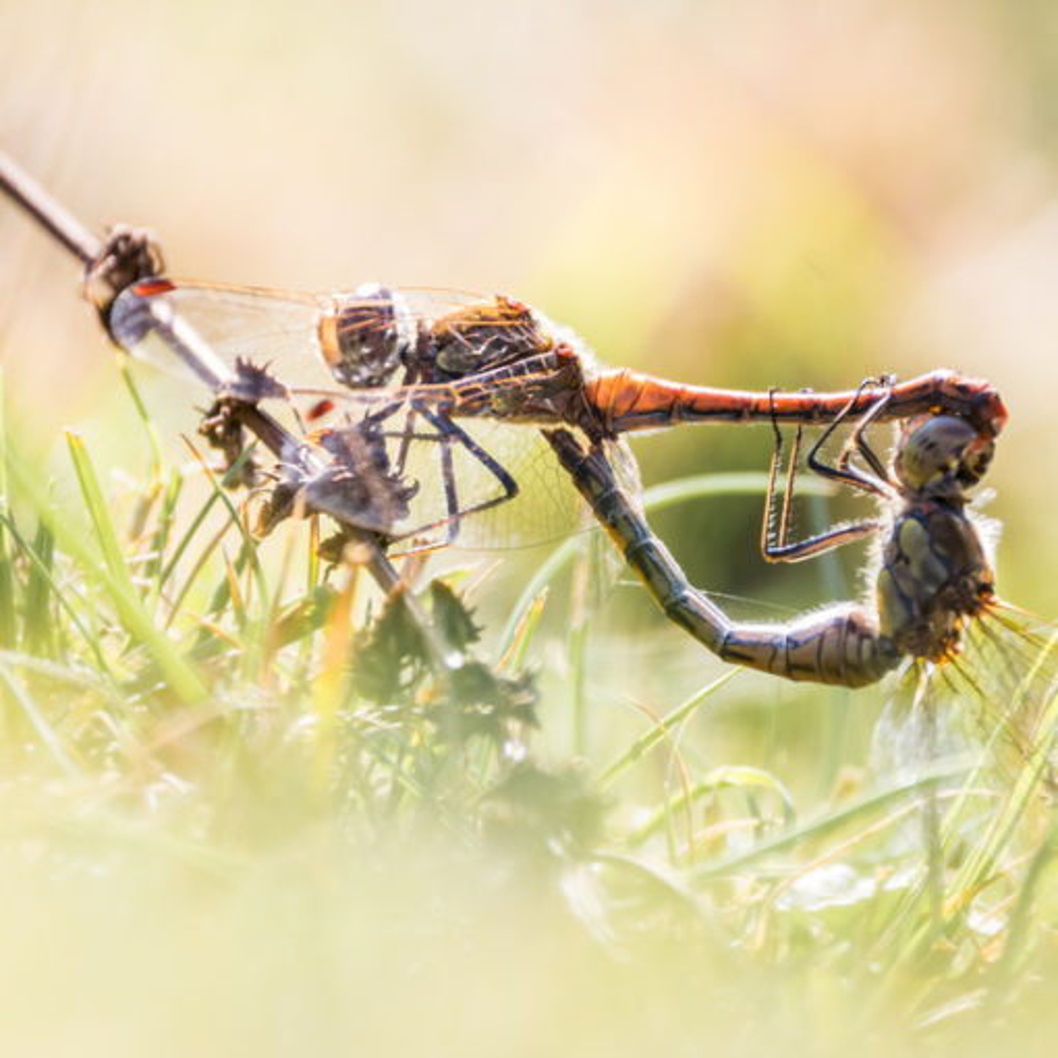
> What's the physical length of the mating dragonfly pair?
roughly 5.2cm
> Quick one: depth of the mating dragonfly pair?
roughly 10.3cm
